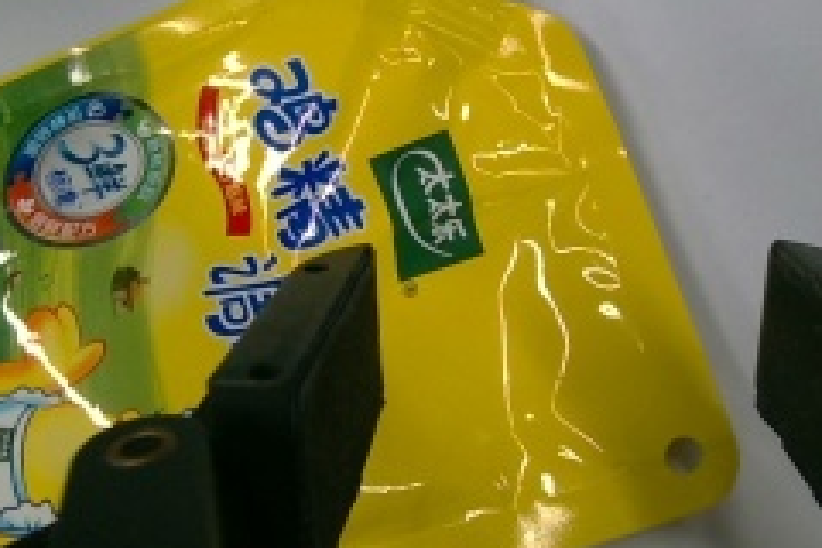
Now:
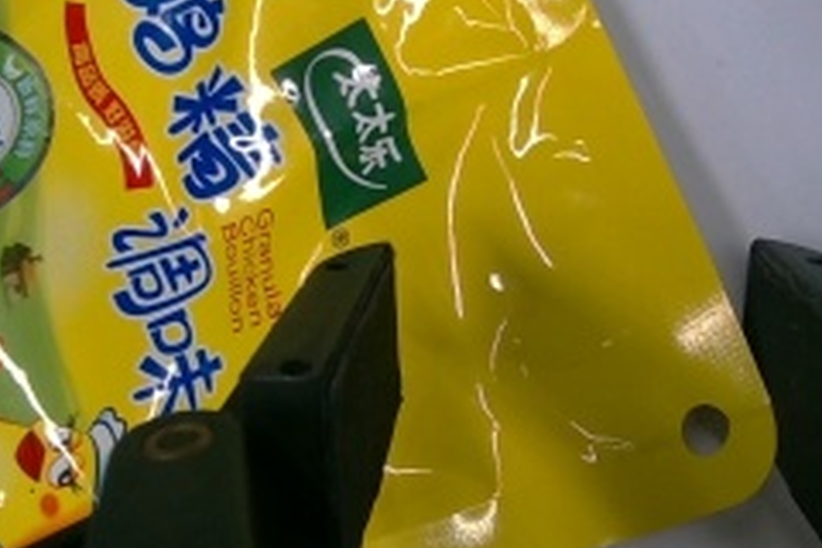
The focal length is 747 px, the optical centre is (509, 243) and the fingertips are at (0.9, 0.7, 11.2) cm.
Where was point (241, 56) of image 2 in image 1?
[344, 145]
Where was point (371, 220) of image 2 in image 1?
[436, 279]
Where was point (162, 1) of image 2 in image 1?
[284, 96]
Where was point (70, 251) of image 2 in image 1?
[173, 278]
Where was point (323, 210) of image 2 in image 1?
[397, 268]
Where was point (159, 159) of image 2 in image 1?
[259, 214]
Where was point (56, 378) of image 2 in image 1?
[147, 379]
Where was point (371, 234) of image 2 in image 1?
[434, 289]
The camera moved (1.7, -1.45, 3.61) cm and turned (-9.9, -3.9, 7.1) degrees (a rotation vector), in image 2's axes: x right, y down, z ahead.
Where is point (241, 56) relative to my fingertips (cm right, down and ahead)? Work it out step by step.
In image 1: (344, 145)
Lens distortion: small
Without the rotation = (344, 145) rotated by (9.9, 3.9, -7.1) degrees = (373, 31)
Shift in x = 373 - 241 = 132 px
Pixels from centre = 373 - 509 = -136 px
Depth = (focal length × move right - pixels from centre × move ahead) / shift = (747 × 1.7 - (-136) × 3.61) / 132 = (1269.9 - (-490.96)) / 132 = 1760.86 / 132 = 13.3 cm
Right of the camera = (x - centre x) × depth / focal length = (241 - 509) × 13.3 / 747 = -4.8 cm
Down from the camera = (y - centre y) × depth / focal length = (56 - 243) × 13.3 / 747 = -3.3 cm
Offset = (right, down, depth) - fingertips = (-4.8, -3.3, 13.3) - (0.9, 0.7, 11.2) = (-5.7, -4.0, 2.1) cm
Between the fingers? no
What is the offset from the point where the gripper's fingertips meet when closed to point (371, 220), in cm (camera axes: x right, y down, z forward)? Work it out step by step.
In image 1: (436, 279)
Lens distortion: small
Without the rotation = (436, 279) rotated by (9.9, 3.9, -7.1) degrees = (484, 155)
Shift in x = 484 - 371 = 113 px
Pixels from centre = 484 - 509 = -25 px
Depth = (focal length × move right - pixels from centre × move ahead) / shift = (747 × 1.7 - (-25) × 3.61) / 113 = (1269.9 - (-90.25)) / 113 = 1360.15 / 113 = 12.0 cm
Right of the camera = (x - centre x) × depth / focal length = (371 - 509) × 12.0 / 747 = -2.2 cm
Down from the camera = (y - centre y) × depth / focal length = (220 - 243) × 12.0 / 747 = -0.4 cm
Offset = (right, down, depth) - fingertips = (-2.2, -0.4, 12.0) - (0.9, 0.7, 11.2) = (-3.1, -1.1, 0.8) cm
Between the fingers? maybe
